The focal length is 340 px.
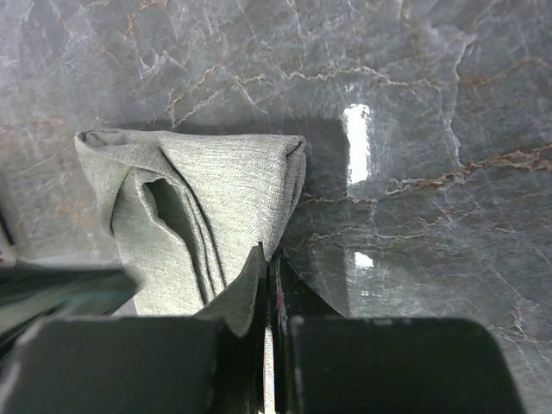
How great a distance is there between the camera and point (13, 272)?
0.17 metres

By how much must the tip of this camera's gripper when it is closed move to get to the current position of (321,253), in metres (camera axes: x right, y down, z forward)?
(0.024, 0.000, 0.008)

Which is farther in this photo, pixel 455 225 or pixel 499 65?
pixel 455 225

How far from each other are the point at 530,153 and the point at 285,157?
3.14 inches

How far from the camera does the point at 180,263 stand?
8.20 inches

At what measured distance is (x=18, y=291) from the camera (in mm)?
155

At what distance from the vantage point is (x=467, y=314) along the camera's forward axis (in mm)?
127

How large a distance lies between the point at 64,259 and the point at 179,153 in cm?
26.1

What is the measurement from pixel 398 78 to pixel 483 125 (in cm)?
3.1

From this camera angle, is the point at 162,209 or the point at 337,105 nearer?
the point at 337,105

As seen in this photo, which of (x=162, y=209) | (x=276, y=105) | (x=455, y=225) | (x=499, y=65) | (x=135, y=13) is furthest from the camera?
(x=162, y=209)

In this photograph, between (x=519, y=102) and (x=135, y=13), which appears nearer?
(x=519, y=102)

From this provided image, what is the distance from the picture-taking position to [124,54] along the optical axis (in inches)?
7.29

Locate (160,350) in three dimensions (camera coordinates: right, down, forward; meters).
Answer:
(-0.011, 0.014, 0.033)

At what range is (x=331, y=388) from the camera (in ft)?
0.10

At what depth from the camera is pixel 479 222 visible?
0.372ft

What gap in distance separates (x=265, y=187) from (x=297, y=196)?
1.4 centimetres

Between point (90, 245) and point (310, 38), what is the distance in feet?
0.88

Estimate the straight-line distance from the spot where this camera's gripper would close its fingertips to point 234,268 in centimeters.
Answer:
4.4

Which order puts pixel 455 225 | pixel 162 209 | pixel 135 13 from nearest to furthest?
pixel 455 225
pixel 135 13
pixel 162 209

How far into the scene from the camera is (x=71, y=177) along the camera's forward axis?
10.82 inches

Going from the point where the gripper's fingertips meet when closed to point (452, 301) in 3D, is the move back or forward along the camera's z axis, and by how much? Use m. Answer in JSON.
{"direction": "back", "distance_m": 0.020}

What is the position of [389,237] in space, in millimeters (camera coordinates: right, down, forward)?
(46, 12, 134)

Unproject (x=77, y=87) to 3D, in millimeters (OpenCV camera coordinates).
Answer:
(-132, -80, 223)

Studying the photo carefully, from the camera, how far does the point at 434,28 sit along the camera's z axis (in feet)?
0.33

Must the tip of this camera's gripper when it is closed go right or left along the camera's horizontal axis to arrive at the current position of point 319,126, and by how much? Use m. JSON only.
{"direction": "right", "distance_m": 0.020}

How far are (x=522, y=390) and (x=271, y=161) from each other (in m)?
0.13
